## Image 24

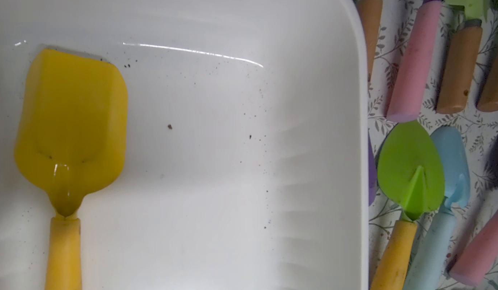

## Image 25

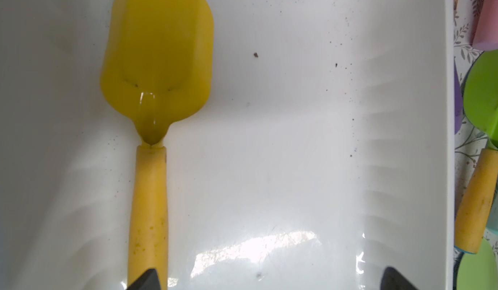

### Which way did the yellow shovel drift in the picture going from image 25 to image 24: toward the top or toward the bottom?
toward the bottom

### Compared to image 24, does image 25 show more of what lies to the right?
no

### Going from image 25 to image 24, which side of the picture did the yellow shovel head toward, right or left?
left

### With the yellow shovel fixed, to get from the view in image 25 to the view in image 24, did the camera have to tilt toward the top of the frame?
yes

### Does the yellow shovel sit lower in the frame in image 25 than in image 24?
no

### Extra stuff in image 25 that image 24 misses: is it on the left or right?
left

